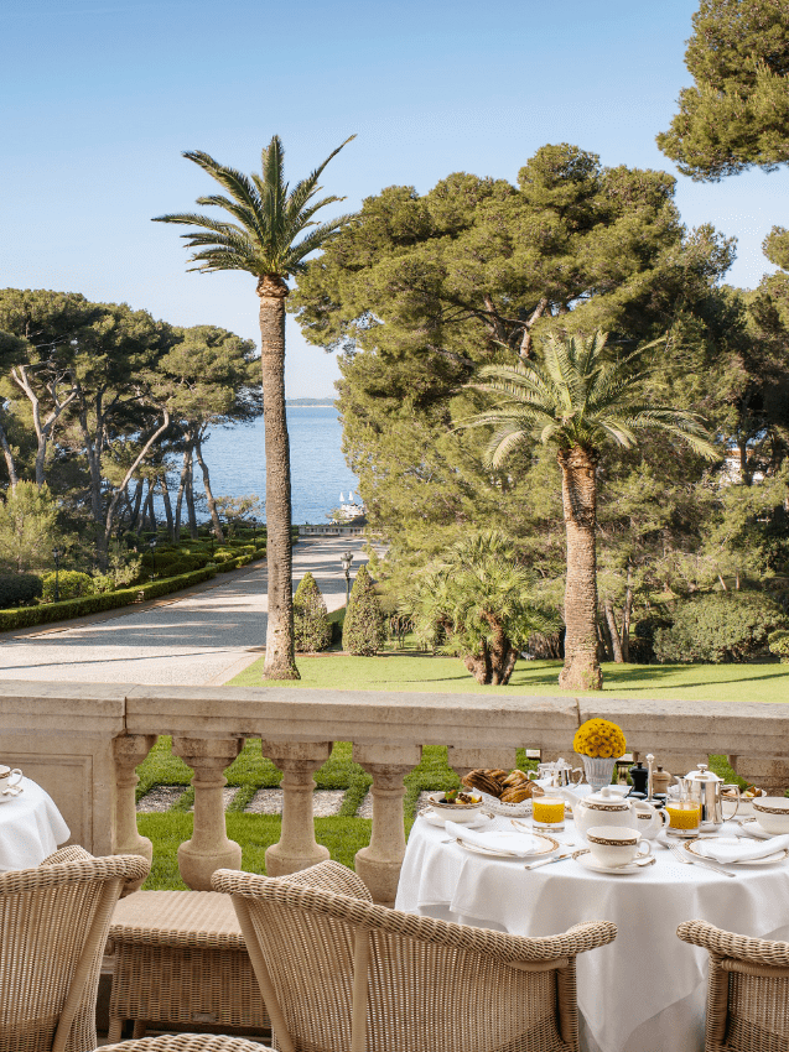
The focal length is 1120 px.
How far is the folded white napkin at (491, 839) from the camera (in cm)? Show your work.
Endpoints: (445, 830), (551, 848)
Actual span ≈ 26.0 cm
Span in pixels = √((551 − 445)² + (848 − 830)²) = 108 px
Distance from the camera = focal length × actual span / span in pixels = 1120 × 26.0 / 108 = 269.6 cm
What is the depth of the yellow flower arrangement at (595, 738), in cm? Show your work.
Endpoints: (572, 741), (625, 741)
Actual span ≈ 13.9 cm
Span in pixels = 625 − 572 = 53 px
Distance from the camera = focal length × actual span / span in pixels = 1120 × 13.9 / 53 = 293.7 cm
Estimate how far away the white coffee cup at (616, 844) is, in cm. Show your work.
Endpoints: (586, 837), (640, 837)
Actual span ≈ 12.4 cm
Span in pixels = 640 − 586 = 54 px
Distance from the camera = focal length × actual span / span in pixels = 1120 × 12.4 / 54 = 257.2 cm
